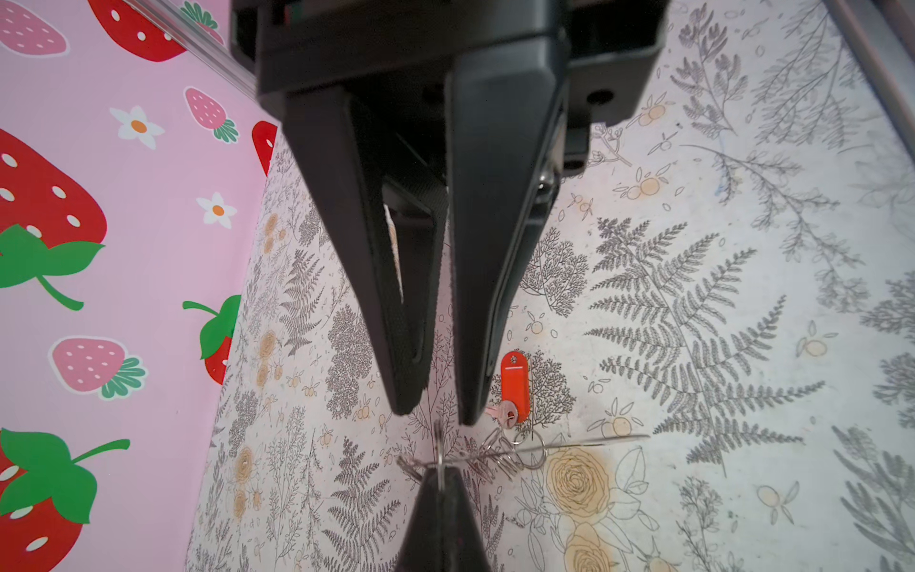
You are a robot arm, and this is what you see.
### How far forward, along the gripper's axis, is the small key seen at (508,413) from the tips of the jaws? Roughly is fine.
0.12 meters along the approach axis.

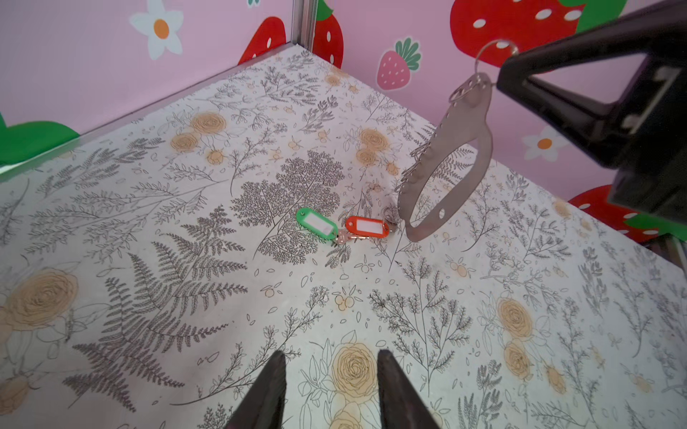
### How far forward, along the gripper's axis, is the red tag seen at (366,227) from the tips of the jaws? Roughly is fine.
0.17 meters along the approach axis.

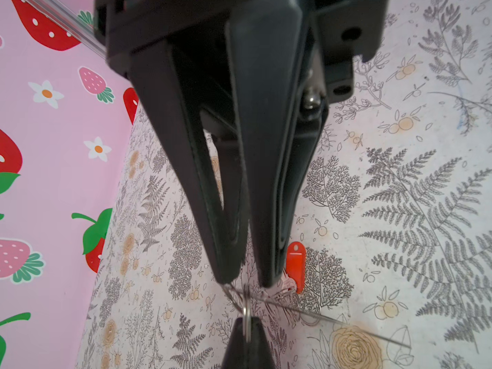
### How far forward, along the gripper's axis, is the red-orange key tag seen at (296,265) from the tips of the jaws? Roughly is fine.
0.12 meters along the approach axis.

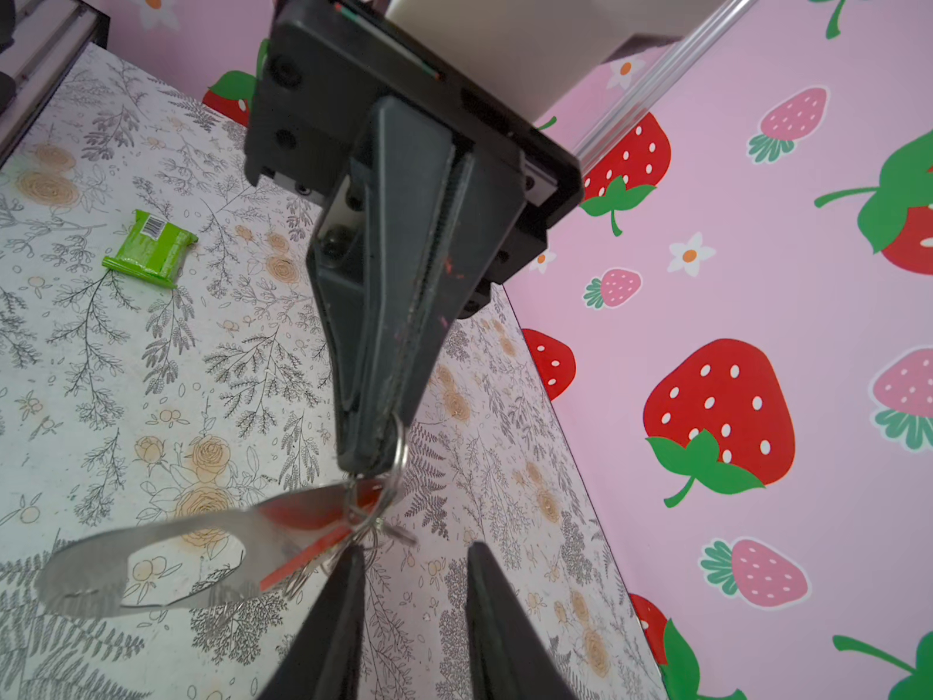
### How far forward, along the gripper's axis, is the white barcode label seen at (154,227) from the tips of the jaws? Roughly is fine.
0.31 meters along the approach axis.

